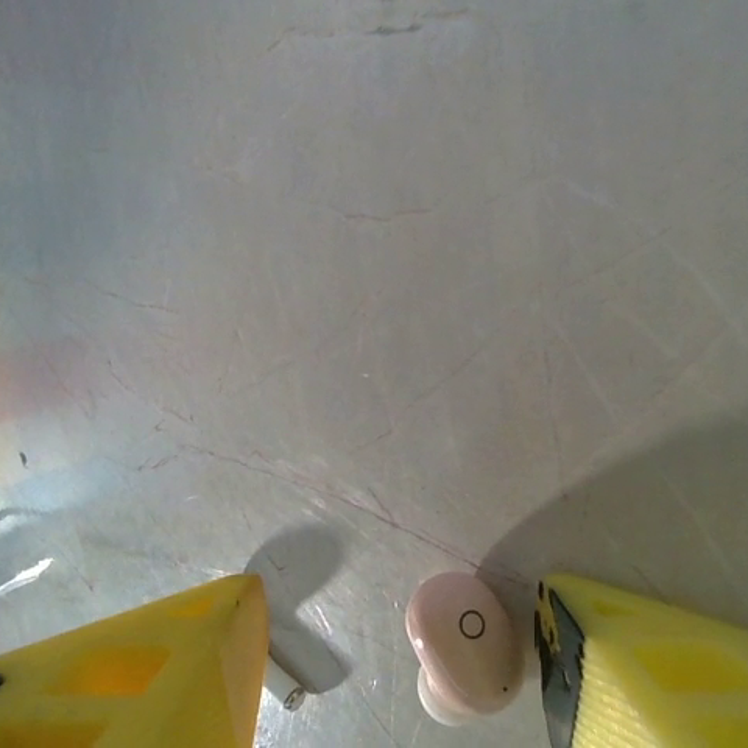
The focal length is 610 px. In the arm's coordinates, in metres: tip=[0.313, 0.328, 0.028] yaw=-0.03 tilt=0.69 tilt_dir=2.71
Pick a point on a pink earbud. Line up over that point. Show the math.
Pink earbud: pixel (463, 652)
Going straight down, the gripper lands at: (419, 591)
Offset right in the picture ≈ 0.009 m
Offset up in the picture ≈ -0.007 m
Picture right, in the arm's axes = (cos(yaw), sin(yaw)) = (cos(-0.03), sin(-0.03)) = (1.000, -0.030)
Picture up, in the arm's axes = (-sin(yaw), cos(yaw)) = (0.030, 1.000)
Move = offset right × picture right + offset up × picture up = 0.009 × (1.000, -0.030) + (-0.007) × (0.030, 1.000) = (0.009, -0.007) m
Goal = tip + move = (0.313, 0.328) + (0.009, -0.007) = (0.322, 0.321) m
Distance to move = √(0.009² + (-0.007)²) = 0.011 m
Already lined up (within 0.02 m)? 0.011 < 0.02, so yes
